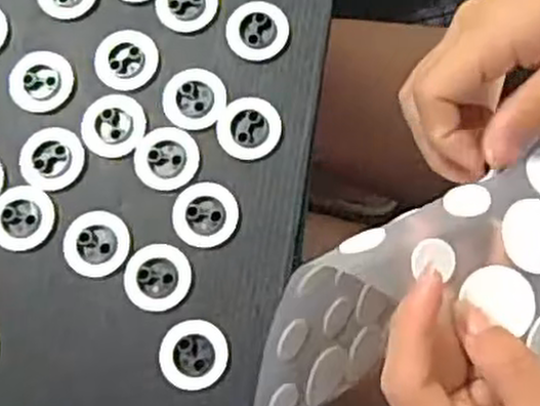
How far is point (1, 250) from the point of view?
0.36 metres

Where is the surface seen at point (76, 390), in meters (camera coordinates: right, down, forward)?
(-0.079, 0.078, 0.344)

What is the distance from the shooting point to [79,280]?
0.35 metres

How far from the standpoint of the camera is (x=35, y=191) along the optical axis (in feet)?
1.20

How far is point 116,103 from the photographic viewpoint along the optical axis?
36.7cm

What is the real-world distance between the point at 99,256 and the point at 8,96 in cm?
8.8

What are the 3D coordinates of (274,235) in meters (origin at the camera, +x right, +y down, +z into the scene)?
(0.003, 0.014, 0.350)

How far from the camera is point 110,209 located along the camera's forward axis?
359 millimetres

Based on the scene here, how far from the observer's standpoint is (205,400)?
0.34 meters

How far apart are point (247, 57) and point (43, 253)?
0.12 meters

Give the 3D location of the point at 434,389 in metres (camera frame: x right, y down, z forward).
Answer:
(0.055, 0.062, 0.257)

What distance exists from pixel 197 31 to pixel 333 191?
21.9cm

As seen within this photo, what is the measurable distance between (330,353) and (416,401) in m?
0.10

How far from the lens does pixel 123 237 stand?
355 mm

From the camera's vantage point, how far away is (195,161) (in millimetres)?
357

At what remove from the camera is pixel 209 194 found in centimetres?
35.3
